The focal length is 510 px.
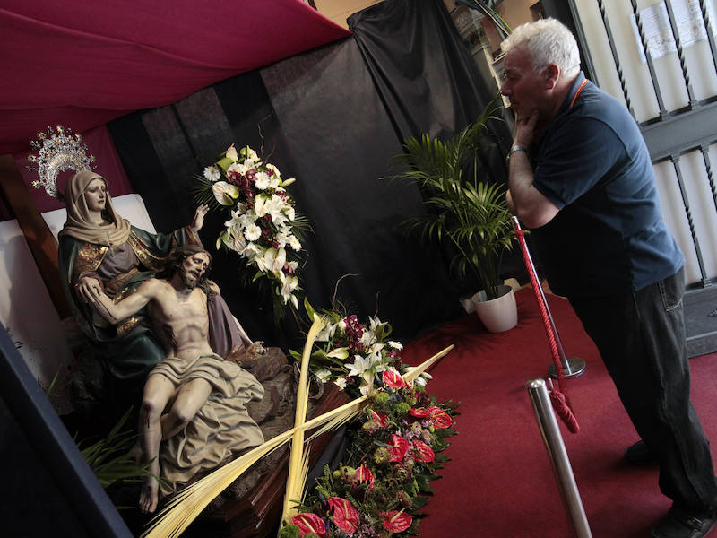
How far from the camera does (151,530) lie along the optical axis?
1.10m

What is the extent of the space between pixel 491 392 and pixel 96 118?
11.3 ft

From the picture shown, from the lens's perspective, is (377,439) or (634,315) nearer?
(634,315)

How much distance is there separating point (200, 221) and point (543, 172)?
2.48 m

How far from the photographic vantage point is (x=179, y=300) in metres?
2.67

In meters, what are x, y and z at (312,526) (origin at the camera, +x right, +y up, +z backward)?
(-0.15, -0.83, -1.64)

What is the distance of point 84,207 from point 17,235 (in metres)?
0.57

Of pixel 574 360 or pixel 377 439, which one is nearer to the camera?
pixel 377 439

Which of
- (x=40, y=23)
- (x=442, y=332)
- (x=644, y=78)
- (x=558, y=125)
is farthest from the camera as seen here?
(x=442, y=332)

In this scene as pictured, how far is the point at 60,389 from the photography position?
2890 millimetres

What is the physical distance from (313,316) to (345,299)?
207cm

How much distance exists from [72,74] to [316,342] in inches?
77.3

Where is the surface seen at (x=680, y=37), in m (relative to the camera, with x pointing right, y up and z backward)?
(1.73, 1.24, -2.77)

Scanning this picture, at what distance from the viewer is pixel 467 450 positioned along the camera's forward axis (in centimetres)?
271

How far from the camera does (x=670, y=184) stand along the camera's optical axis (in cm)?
299

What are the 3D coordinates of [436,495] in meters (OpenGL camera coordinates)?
(0.37, -1.08, -2.43)

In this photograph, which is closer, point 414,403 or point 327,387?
point 414,403

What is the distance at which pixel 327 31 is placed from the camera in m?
3.96

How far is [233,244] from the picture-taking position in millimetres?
3777

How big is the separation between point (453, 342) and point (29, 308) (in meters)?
3.09

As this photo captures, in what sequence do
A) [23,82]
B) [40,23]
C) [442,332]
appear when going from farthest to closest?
[442,332], [23,82], [40,23]

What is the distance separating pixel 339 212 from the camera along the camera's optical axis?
4.59 metres

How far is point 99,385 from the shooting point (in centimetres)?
281
